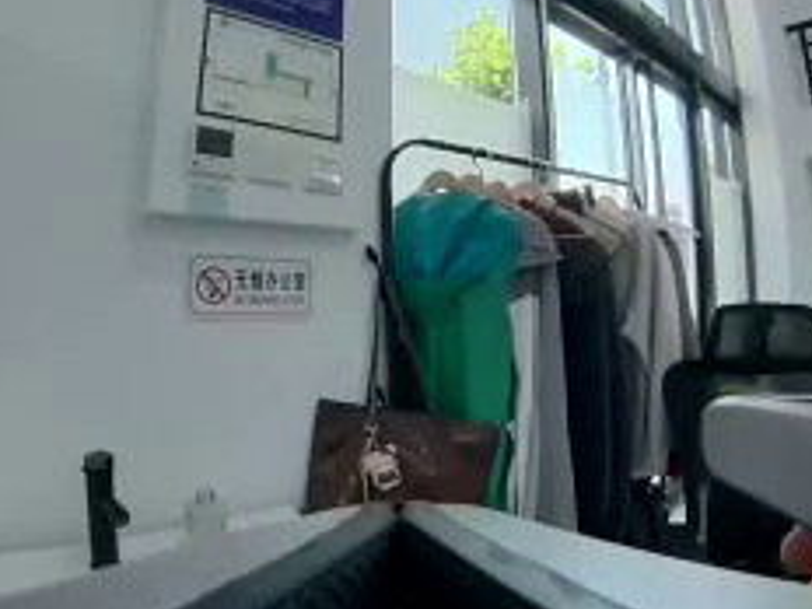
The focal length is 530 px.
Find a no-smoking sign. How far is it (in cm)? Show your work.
Pixel: (222, 285)
Edge pixels: (190, 288), (309, 288)
Size in the image = 309 - 190 = 119 px
Actual size: about 22.8 cm
Distance = focal length * actual size / size in the image = 530 * 22.8 / 119 = 101.5 cm
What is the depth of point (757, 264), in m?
3.56
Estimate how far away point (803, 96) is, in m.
4.22
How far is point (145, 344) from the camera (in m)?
0.83
